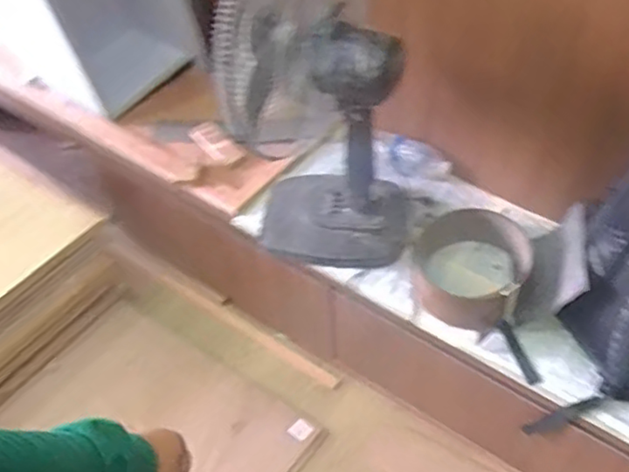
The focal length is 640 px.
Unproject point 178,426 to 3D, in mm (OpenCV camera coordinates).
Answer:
(-312, 451, 1532)

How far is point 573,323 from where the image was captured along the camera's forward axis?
1170 millimetres

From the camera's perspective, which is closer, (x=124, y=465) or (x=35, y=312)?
(x=124, y=465)

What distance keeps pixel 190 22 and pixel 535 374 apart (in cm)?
139.6

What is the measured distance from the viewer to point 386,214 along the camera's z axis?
4.508 feet

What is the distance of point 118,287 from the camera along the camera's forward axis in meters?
1.845

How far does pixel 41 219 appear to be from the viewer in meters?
1.779

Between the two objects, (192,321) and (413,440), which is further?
(192,321)

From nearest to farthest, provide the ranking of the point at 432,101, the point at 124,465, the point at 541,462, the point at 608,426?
1. the point at 124,465
2. the point at 608,426
3. the point at 541,462
4. the point at 432,101

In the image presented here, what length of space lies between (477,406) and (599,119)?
66.6 cm

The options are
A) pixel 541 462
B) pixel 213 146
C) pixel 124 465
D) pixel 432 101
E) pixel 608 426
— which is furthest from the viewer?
pixel 213 146

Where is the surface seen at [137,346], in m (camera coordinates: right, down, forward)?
(-0.433, 0.281, 1.665)

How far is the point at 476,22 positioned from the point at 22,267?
120.2 centimetres

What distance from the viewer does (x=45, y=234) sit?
172.9 centimetres

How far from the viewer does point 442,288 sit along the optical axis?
4.102 feet

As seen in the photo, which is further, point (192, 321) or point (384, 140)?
point (192, 321)

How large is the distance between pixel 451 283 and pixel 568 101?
422 millimetres

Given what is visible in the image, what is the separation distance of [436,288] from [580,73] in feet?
1.633

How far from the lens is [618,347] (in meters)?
1.071

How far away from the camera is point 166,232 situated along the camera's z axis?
6.136 ft

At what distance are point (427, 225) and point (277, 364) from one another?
546mm

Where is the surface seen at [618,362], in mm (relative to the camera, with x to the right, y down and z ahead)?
(548, 227, 1067)

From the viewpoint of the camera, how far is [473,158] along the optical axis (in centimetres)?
143.1
